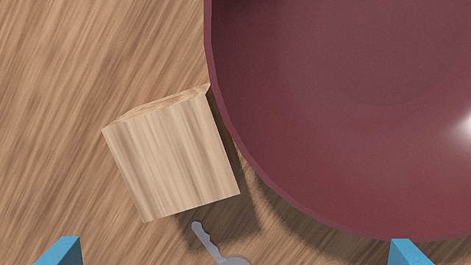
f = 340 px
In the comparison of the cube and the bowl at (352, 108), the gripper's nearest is the cube.
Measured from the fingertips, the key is 0.113 metres away.
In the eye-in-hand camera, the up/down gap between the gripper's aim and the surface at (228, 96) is 0.043 metres up.
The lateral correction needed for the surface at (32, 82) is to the left.
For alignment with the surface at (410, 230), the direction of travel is right.
